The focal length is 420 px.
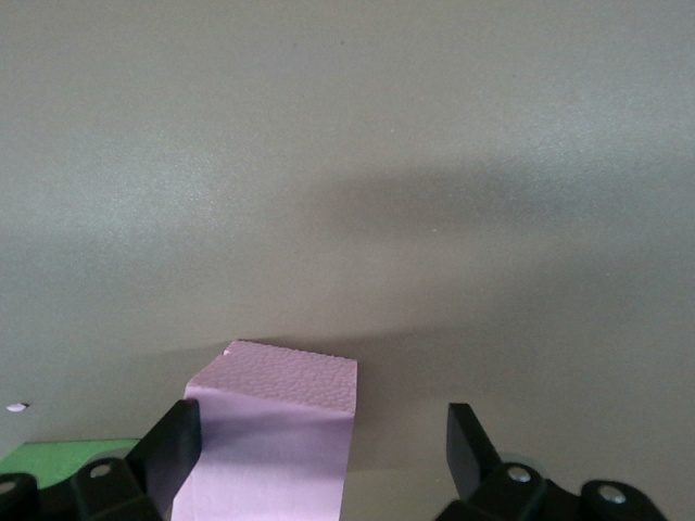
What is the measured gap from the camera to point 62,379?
0.652ft

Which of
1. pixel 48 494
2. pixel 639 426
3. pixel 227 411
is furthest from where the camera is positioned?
pixel 639 426

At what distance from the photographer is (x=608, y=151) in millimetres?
190

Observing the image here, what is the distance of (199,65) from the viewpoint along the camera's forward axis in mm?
179

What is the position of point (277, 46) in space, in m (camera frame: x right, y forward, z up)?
(-0.031, 0.179, 0.094)

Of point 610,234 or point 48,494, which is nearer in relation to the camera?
point 48,494

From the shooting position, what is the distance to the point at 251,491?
0.147m

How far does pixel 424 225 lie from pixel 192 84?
0.119 m

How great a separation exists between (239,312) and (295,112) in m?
0.094

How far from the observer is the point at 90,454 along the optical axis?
0.193m

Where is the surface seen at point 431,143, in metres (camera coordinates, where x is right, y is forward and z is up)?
(0.036, 0.187, 0.054)

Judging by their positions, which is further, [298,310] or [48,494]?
[298,310]

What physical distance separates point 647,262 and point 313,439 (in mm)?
174

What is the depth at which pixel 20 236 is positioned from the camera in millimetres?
188

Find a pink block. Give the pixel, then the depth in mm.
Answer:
[272,429], 144 mm

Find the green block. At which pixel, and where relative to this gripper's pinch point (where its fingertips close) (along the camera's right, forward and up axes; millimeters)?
[53, 456], offset (-127, 28, -26)

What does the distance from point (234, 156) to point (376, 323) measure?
0.100 meters

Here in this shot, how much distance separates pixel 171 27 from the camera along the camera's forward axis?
0.580 feet

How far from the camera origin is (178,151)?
0.606 ft
